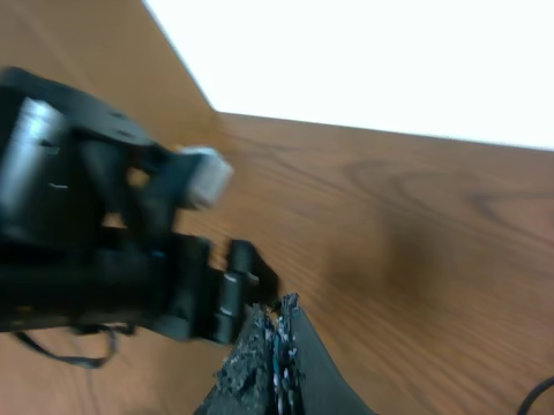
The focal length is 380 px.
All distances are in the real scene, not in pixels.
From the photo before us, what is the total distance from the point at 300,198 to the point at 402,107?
211 mm

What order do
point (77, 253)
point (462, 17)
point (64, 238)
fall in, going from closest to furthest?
point (64, 238), point (77, 253), point (462, 17)

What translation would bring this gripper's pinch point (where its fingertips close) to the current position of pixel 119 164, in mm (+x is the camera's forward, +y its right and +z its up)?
(60, -63, 53)

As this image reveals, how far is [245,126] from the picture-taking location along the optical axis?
87.1 centimetres

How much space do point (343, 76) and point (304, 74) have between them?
0.287ft

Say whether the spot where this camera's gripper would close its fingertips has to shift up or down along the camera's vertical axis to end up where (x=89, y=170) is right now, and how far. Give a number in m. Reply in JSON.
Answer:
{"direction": "up", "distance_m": 0.050}

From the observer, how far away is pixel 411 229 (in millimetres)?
480

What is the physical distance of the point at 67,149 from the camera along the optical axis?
144mm

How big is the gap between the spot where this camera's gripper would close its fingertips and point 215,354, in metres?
0.42

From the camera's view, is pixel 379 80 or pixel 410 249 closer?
pixel 410 249

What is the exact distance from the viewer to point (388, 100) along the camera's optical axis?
1.930 ft

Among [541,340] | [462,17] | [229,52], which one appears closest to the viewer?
[541,340]

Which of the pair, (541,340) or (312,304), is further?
(312,304)

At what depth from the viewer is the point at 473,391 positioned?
13.26 inches

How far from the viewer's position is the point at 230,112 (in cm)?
95.7

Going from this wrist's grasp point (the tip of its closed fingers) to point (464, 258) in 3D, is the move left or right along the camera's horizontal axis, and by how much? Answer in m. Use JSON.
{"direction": "right", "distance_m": 0.213}

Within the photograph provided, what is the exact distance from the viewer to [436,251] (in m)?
0.45

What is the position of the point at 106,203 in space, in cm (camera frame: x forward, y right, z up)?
(16.4, -7.6, 0.2)

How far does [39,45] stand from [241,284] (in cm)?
73.6

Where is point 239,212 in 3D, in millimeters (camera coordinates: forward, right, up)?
(656, -66, -9)

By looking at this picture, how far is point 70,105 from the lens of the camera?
0.509ft

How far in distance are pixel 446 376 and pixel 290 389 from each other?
356mm

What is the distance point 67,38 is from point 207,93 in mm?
339

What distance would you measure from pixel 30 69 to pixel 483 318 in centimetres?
84.8

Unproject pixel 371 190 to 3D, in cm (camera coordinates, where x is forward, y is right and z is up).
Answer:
(55.6, 13.8, 2.5)

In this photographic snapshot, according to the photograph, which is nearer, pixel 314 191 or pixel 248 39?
pixel 314 191

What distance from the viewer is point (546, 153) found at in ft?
1.54
